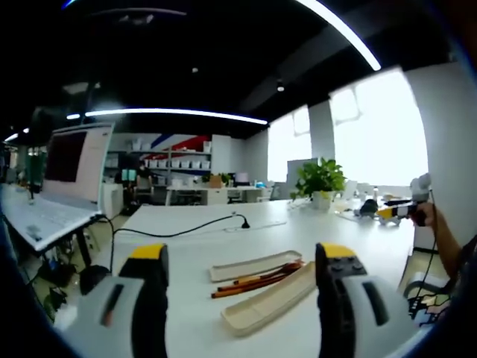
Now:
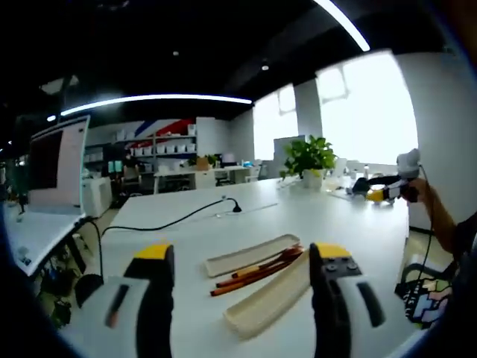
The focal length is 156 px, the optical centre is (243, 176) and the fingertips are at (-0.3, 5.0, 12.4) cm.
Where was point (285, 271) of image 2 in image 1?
[284, 281]
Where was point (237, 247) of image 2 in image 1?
[242, 259]
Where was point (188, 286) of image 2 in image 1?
[190, 287]
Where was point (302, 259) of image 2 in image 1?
[303, 270]
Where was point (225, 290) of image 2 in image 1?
[225, 293]
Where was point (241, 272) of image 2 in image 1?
[243, 280]
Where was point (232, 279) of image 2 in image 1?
[233, 285]
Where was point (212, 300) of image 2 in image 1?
[212, 301]
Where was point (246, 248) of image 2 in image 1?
[250, 260]
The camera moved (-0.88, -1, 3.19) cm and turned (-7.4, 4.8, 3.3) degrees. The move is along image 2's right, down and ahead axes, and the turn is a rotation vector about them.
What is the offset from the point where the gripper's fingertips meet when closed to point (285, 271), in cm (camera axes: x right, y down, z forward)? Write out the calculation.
In image 1: (284, 281)
Lens distortion: too large to triangulate
Depth by eye ~ 23.6 cm
Right of the camera ~ 7.6 cm
Down from the camera ~ 17.2 cm
From the fingertips = (right, down, depth) - fingertips = (7.6, 17.2, 23.6) - (-0.3, 5.0, 12.4) = (7.9, 12.2, 11.2) cm
Is that point where the fingertips would close? no
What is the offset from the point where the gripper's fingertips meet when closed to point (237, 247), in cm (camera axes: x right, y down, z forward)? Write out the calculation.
In image 1: (242, 259)
Lens distortion: too large to triangulate
Depth by eye ~ 35.9 cm
Right of the camera ~ -1.5 cm
Down from the camera ~ 17.8 cm
From the fingertips = (right, down, depth) - fingertips = (-1.5, 17.8, 35.9) - (-0.3, 5.0, 12.4) = (-1.2, 12.8, 23.5) cm
Is that point where the fingertips would close? no
